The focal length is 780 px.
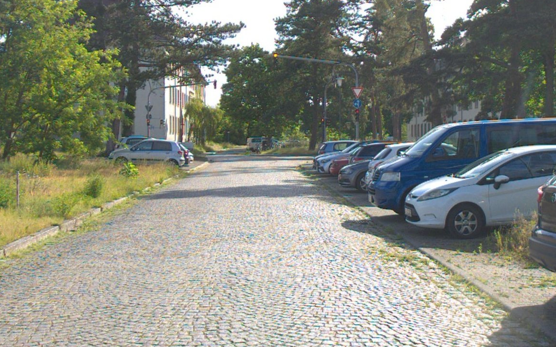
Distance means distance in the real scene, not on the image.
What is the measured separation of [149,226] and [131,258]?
3.83 meters

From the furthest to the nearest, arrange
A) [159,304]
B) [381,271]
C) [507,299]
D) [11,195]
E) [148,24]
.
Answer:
[148,24] > [11,195] > [381,271] > [507,299] > [159,304]

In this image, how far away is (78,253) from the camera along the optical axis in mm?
11090

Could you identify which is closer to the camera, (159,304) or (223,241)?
(159,304)

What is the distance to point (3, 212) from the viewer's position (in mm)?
14625

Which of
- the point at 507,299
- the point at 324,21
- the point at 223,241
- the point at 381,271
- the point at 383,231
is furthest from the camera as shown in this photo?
the point at 324,21

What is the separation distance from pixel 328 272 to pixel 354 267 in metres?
0.66

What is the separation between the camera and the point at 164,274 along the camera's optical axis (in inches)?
350

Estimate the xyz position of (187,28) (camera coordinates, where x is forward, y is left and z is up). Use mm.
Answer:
(61834, 7244, 11151)

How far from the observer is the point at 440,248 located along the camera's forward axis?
11.7m

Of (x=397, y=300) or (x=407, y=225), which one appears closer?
(x=397, y=300)

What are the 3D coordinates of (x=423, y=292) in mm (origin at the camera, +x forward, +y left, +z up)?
(8271, -1542, -1199)

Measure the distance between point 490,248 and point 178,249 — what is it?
4.64 metres

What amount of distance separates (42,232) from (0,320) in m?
6.49

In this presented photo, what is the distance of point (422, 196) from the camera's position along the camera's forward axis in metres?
13.4

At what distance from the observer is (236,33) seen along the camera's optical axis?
59766 millimetres

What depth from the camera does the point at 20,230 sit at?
12668mm

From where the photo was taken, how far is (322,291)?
26.3 feet

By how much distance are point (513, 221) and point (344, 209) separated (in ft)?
19.2

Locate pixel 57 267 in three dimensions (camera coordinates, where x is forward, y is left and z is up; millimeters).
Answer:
(9806, 2777, -1128)

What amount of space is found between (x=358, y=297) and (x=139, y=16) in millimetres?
50112

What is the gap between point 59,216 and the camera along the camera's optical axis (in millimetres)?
14755

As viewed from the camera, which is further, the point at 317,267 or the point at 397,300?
the point at 317,267
